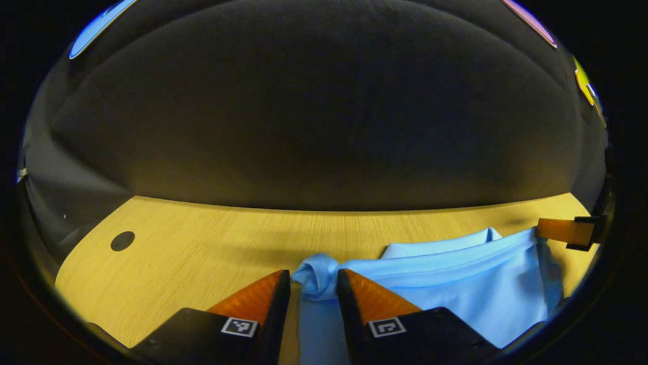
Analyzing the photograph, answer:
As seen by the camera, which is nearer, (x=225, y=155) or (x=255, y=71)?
(x=255, y=71)

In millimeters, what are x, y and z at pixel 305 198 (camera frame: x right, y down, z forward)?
(-22, 21, 237)

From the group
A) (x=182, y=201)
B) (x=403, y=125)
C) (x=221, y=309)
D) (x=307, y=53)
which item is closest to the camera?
(x=221, y=309)

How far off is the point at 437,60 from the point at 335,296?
226mm

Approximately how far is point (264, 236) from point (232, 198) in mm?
76

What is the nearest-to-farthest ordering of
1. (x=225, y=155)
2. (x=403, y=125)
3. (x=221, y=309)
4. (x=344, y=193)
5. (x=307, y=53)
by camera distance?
(x=221, y=309) < (x=307, y=53) < (x=403, y=125) < (x=225, y=155) < (x=344, y=193)

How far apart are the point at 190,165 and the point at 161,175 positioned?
8.1 centimetres

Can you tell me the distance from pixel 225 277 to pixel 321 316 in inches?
4.07

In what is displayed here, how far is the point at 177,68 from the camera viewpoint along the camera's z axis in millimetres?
116

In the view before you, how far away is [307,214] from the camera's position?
0.255 metres

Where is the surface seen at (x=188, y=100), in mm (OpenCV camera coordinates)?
(-128, -88, 143)

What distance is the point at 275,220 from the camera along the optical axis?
0.246 metres

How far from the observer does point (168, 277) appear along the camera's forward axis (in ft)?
0.473

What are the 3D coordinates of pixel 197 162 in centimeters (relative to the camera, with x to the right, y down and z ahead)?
(-15.0, -2.7, 20.2)

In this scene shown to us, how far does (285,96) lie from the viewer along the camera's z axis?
0.145 m

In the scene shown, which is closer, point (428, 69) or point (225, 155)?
point (428, 69)

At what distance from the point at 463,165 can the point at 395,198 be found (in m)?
0.093

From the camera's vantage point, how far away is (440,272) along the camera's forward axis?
0.475ft

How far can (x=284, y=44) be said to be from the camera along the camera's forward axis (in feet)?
0.371

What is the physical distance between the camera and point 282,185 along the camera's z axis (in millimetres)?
223

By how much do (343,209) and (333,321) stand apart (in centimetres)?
15.7

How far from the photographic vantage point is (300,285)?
0.503ft

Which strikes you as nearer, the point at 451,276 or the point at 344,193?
the point at 451,276
